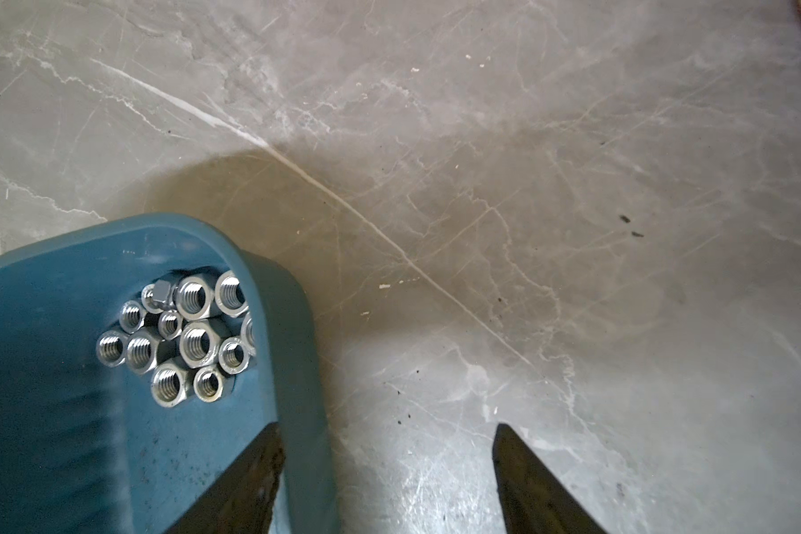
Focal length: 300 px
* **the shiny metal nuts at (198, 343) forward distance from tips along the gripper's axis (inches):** 2.9
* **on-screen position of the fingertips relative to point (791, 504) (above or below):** above
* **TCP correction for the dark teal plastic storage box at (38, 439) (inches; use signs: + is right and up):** [-7.7, -2.8]
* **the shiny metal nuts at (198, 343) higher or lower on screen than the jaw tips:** higher
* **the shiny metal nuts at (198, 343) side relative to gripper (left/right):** left
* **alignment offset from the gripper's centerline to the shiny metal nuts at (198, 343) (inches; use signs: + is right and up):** [-4.2, -1.1]
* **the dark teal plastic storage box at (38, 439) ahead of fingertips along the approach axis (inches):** 1.9
